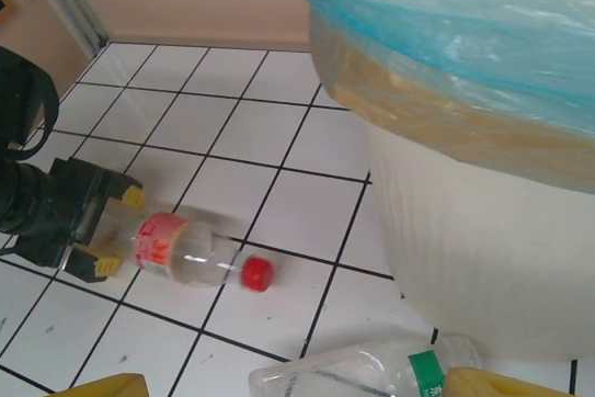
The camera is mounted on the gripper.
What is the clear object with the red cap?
Bottle
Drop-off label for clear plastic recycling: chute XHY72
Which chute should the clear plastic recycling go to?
Chute XHY72
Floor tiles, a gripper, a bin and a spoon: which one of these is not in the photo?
Spoon
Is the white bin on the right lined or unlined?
Lined
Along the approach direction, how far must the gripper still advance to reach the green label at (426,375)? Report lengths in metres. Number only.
0.156
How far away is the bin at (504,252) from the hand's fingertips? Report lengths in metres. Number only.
0.147
